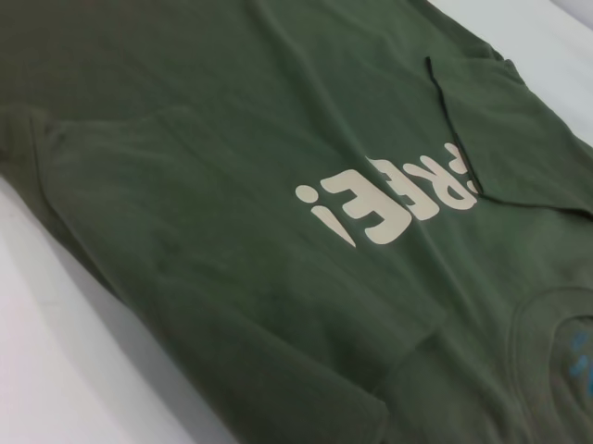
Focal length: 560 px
### Between the shirt at (x=233, y=140) and the surface at (x=223, y=276), which is further from where the shot was taken? Tell me briefly.
The shirt at (x=233, y=140) is further away.

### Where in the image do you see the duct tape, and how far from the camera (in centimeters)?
I can't tell, because I don't see any duct tape.

### What's the camera depth reading for the surface at (x=55, y=45)? Tell me briefly.
That's 33.0 centimetres.

